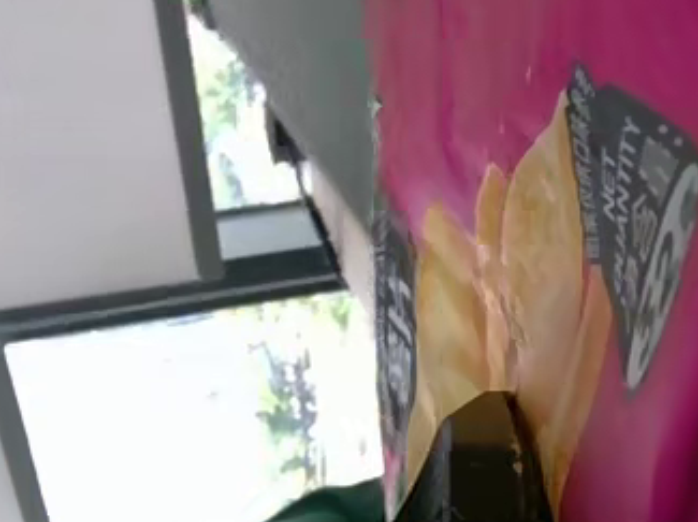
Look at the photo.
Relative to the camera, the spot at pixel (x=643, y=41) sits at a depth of 6.3 cm.
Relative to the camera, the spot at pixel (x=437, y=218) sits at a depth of 12.4 cm.
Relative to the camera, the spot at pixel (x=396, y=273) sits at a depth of 13.9 cm.
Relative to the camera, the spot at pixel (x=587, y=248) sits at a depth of 7.3 cm.
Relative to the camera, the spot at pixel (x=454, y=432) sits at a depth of 8.1 cm.
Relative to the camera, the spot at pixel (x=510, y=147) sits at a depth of 9.9 cm.
